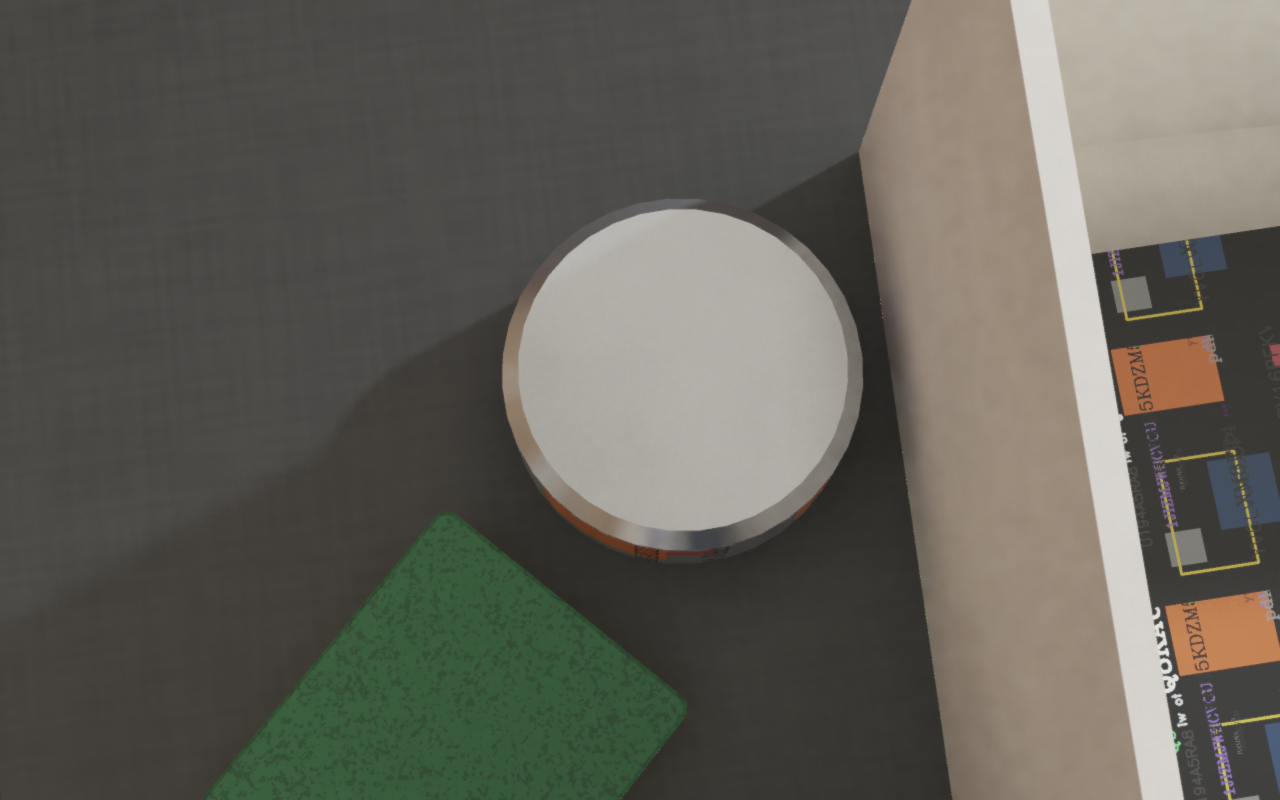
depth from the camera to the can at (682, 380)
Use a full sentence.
Along the camera's viewing axis, the can at (682, 380) is 16.6 inches out.
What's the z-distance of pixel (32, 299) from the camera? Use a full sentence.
Pixel (32, 299) is at a depth of 18.2 inches.
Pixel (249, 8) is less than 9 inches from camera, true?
no
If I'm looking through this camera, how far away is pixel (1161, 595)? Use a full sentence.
Pixel (1161, 595) appears at a camera distance of 16.8 inches.
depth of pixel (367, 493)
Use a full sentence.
The depth of pixel (367, 493) is 17.8 inches.
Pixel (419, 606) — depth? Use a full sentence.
The camera's distance to pixel (419, 606) comes out to 16.4 inches.
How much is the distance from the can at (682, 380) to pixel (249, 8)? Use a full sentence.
From the can at (682, 380) to pixel (249, 8) it is 6.3 inches.
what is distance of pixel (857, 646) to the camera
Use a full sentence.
Looking through the camera, pixel (857, 646) is about 17.5 inches away.
